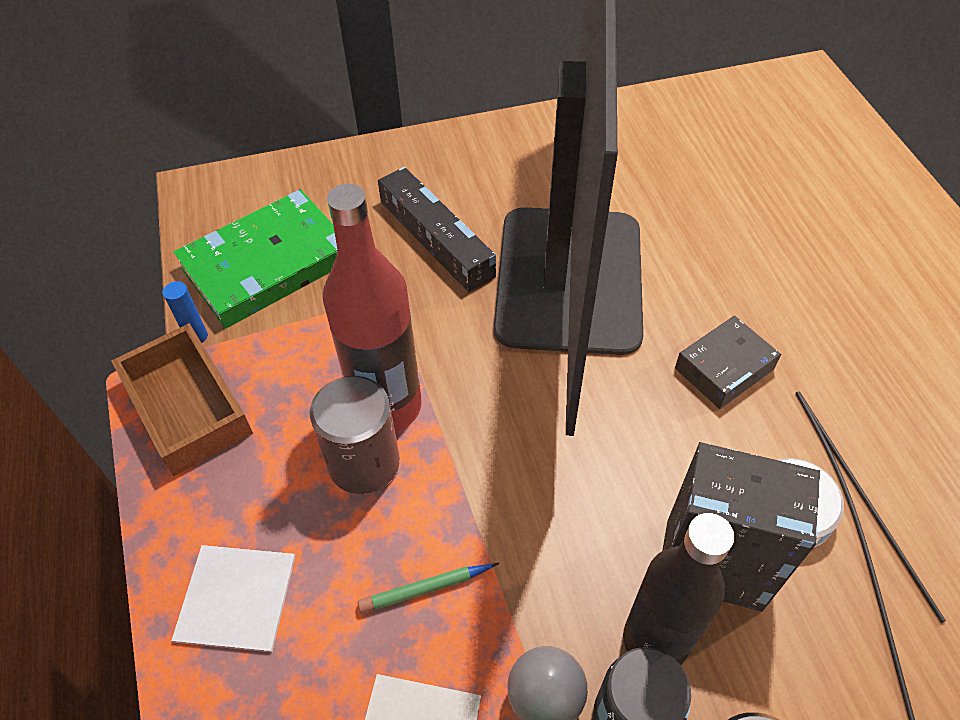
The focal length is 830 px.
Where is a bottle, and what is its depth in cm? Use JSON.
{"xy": [370, 308], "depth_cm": 71.3}
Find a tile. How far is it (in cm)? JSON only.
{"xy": [235, 599], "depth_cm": 76.4}
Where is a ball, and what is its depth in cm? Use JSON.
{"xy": [547, 685], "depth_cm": 65.7}
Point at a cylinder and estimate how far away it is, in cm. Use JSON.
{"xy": [184, 308], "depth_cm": 89.4}
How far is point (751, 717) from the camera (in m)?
0.672
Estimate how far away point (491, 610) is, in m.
0.760
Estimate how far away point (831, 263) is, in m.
1.003
